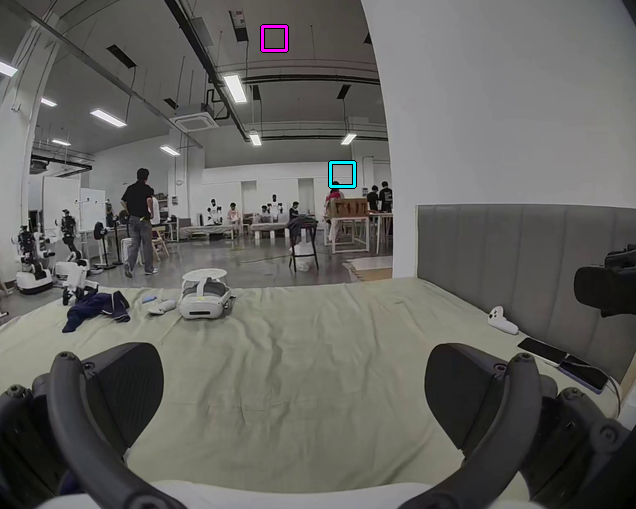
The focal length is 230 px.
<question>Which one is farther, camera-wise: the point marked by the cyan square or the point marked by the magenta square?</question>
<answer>the point marked by the cyan square</answer>
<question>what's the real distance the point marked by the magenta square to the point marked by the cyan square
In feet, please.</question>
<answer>14.1 ft</answer>
